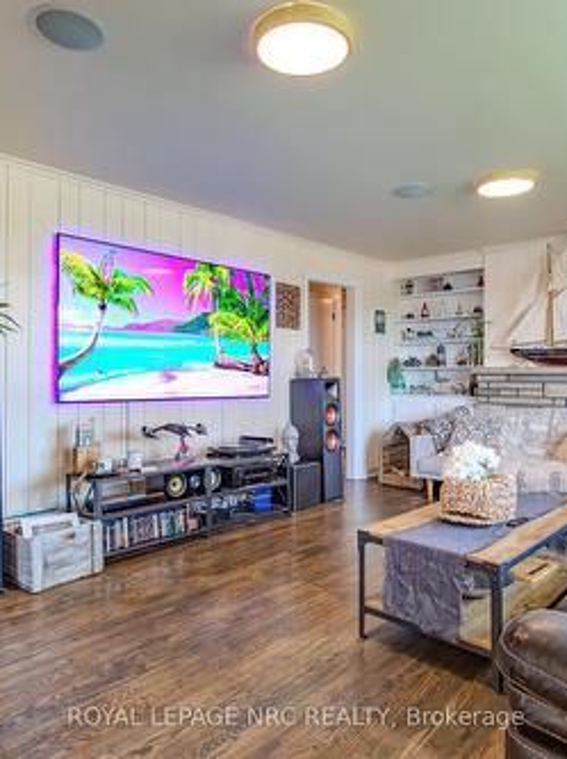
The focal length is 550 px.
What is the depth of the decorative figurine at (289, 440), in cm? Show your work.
Edge pixels: (289, 421), (289, 463)
Physical size ~ 36.8 cm
Apparent size = 463 - 421 = 42 px
Depth = focal length * physical size / apparent size = 550 * 36.8 / 42 = 481.9 cm
